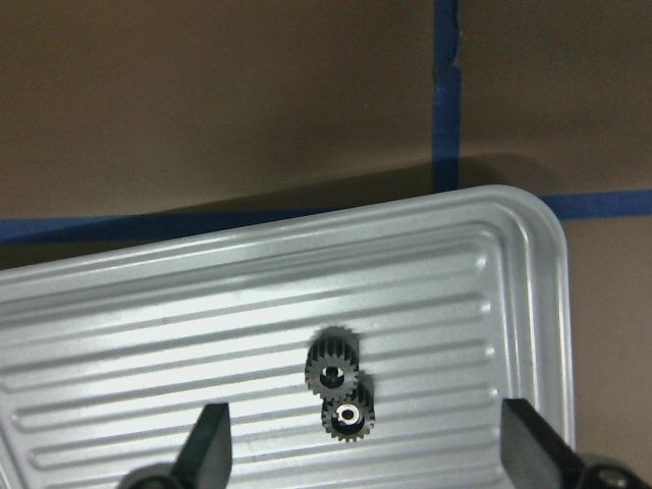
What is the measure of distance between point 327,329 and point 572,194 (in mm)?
107

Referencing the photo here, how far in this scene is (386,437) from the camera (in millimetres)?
205

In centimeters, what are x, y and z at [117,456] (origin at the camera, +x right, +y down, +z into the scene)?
(-9.3, 9.4, 20.9)

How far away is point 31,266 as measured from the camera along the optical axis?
183 millimetres

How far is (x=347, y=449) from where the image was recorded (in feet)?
0.68

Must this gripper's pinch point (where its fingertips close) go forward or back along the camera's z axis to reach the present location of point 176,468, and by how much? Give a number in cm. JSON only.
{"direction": "back", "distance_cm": 4.9}

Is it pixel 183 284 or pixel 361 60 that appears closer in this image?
pixel 361 60

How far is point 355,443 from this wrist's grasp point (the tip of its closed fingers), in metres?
0.05

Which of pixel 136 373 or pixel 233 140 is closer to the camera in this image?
pixel 233 140

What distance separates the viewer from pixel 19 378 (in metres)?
0.20

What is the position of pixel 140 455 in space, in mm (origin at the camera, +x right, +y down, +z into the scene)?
(-83, 93, 209)

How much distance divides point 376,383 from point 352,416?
0.053ft

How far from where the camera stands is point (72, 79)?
6.74 inches

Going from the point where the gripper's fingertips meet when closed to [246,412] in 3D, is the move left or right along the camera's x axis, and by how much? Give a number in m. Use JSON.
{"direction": "left", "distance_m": 0.047}

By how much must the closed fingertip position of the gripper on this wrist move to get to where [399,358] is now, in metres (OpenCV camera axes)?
(0.018, -0.011, 0.035)

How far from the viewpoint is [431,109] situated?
171 millimetres

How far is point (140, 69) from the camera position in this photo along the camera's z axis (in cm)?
17.0

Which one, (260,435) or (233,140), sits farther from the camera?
(260,435)

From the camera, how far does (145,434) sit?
0.21 m

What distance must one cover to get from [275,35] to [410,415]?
0.523ft

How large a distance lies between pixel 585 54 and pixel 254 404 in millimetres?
185

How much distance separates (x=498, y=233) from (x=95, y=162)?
155 mm

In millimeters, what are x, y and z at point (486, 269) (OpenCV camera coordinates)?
(61, 10, 184)

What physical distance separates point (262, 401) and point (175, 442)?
1.72 inches

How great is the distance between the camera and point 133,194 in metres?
0.18
